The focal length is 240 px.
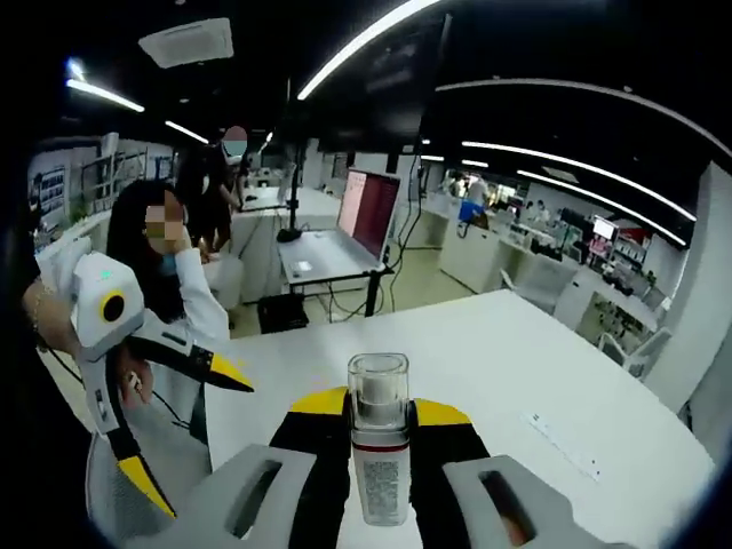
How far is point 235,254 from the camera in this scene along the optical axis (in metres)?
1.596

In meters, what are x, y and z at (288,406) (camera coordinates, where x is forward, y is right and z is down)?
(0.370, -0.166, 0.220)

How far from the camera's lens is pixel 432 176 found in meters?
5.085

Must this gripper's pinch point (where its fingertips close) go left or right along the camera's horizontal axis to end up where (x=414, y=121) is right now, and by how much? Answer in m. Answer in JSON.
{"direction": "right", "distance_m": 0.053}

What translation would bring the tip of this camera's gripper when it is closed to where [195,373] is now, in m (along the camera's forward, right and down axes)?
(0.035, -0.184, 0.028)

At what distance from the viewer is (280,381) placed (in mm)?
417

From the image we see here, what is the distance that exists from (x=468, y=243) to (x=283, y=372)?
107.72 inches

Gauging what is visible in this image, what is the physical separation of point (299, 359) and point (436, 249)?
395.5cm

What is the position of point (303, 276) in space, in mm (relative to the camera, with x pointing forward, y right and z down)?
(571, -190, -19)

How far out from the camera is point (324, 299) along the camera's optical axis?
2.081 metres

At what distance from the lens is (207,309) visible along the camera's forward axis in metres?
0.418

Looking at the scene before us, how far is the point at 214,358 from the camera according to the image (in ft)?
0.574

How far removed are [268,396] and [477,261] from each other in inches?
105.95

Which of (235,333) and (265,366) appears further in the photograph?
(235,333)

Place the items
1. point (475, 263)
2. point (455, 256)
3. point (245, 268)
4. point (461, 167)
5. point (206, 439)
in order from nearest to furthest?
point (206, 439) < point (245, 268) < point (475, 263) < point (455, 256) < point (461, 167)

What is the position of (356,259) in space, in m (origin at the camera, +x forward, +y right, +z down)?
(0.692, -0.072, -0.072)

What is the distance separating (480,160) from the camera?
4743mm

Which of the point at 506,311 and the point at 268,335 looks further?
the point at 506,311

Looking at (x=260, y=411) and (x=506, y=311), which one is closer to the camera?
(x=260, y=411)

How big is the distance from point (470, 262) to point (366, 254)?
235.8 centimetres

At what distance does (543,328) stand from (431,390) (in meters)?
0.602

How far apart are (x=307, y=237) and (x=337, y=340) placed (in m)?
0.413

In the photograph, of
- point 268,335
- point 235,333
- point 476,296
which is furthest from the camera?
point 235,333

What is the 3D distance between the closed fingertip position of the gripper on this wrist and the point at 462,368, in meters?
0.469

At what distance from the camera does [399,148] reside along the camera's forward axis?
42.9cm

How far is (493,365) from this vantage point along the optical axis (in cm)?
55.5

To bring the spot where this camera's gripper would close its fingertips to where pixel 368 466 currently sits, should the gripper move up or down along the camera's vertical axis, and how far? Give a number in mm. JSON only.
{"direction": "down", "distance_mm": 36}
